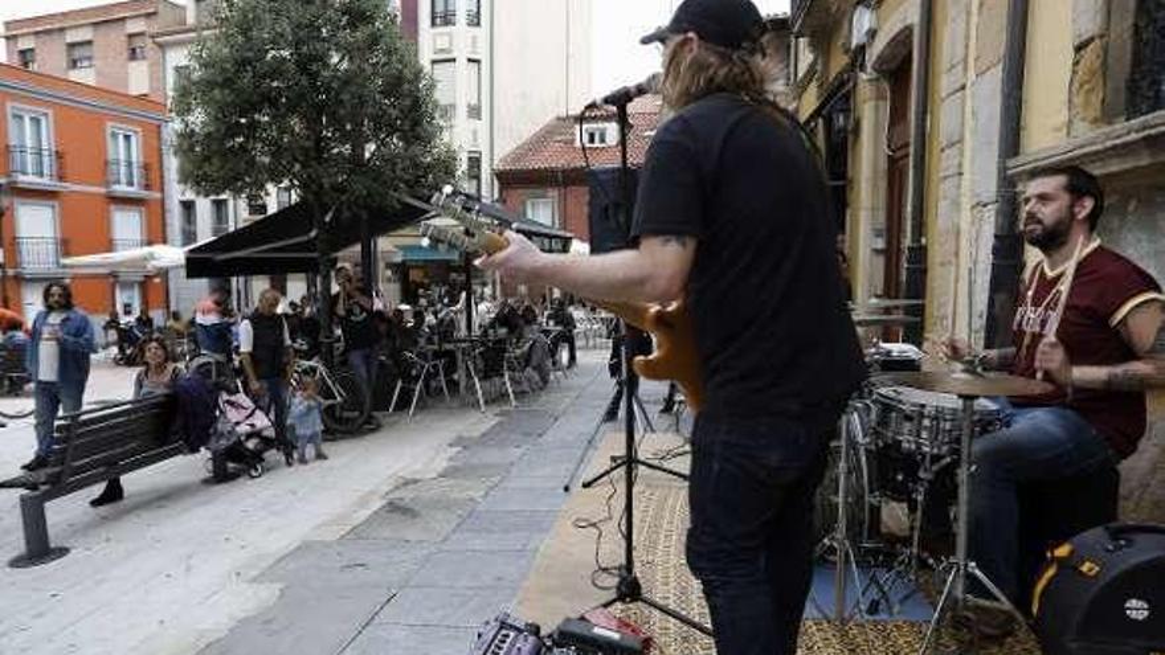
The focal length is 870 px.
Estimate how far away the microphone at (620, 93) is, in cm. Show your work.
Edge pixels: (584, 109), (661, 76)
Actual span across the view: about 36.2 cm
Span in pixels = sqrt((661 - 584)^2 + (109 - 76)^2) = 84 px
Depth = focal length * actual span / span in pixels = 870 * 36.2 / 84 = 374.9 cm
